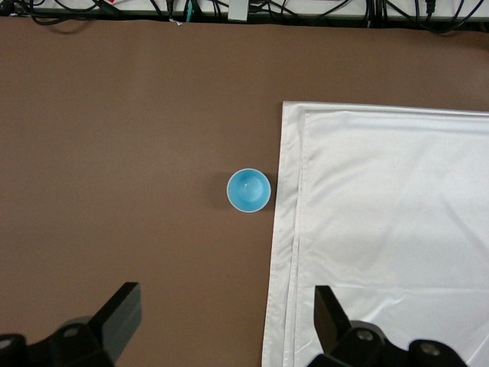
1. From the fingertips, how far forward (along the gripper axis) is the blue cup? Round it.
43 cm
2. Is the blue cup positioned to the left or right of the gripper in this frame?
right
